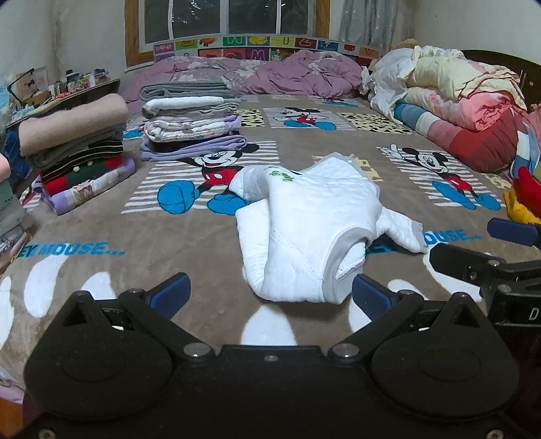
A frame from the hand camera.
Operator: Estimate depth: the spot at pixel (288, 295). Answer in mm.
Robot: Roughly 228 millimetres from the viewpoint.
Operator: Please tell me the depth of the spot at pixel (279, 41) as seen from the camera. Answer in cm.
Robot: About 146.8 centimetres from the camera.
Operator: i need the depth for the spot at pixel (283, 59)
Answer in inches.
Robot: The depth is 61.6 inches.
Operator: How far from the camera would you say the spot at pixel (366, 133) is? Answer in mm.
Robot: I'd estimate 793 millimetres.
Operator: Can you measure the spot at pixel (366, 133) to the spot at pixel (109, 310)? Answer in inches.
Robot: roughly 34.6 inches
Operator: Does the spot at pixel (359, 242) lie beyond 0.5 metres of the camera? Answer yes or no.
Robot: No.
